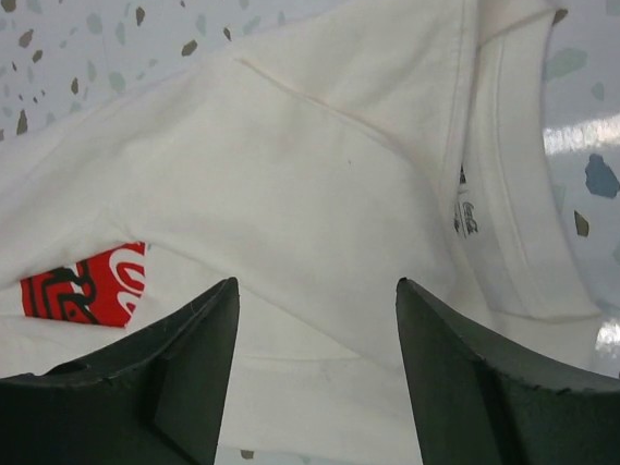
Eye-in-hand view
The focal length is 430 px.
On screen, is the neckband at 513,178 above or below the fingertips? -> above
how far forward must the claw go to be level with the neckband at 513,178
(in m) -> 0.077
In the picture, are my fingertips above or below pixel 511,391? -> above
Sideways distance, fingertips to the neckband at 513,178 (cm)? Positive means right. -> 9.7
